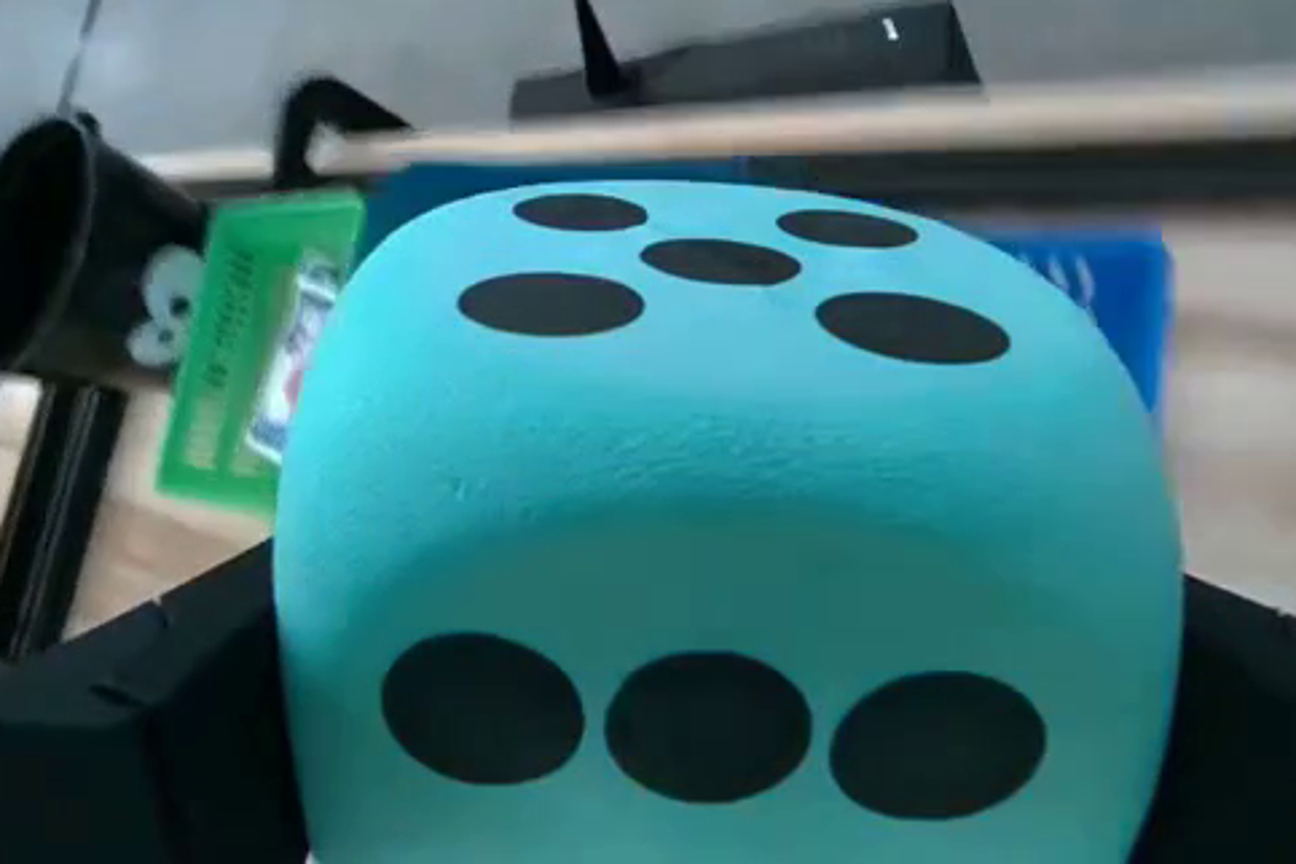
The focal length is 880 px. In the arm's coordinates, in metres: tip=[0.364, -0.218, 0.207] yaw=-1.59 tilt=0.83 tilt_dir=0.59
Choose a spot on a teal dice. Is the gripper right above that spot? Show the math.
Teal dice: at (731, 559)
Where the gripper would land: (689, 532)
Offset right in the picture ≈ 0.024 m
Offset up in the picture ≈ -0.008 m
Picture right, in the arm's axes = (cos(yaw), sin(yaw)) = (cos(-1.59), sin(-1.59)) = (-0.019, -1.000)
Picture up, in the arm's axes = (-sin(yaw), cos(yaw)) = (1.000, -0.019)
Move = offset right × picture right + offset up × picture up = 0.024 × (-0.019, -1.000) + (-0.008) × (1.000, -0.019) = (-0.008, -0.024) m
Goal = tip + move = (0.364, -0.218) + (-0.008, -0.024) = (0.356, -0.242) m
Length of the move = √((-0.008)² + (-0.024)²) = 0.025 m
Lined up (within 0.02 m)? 0.025 ≥ 0.02, so no
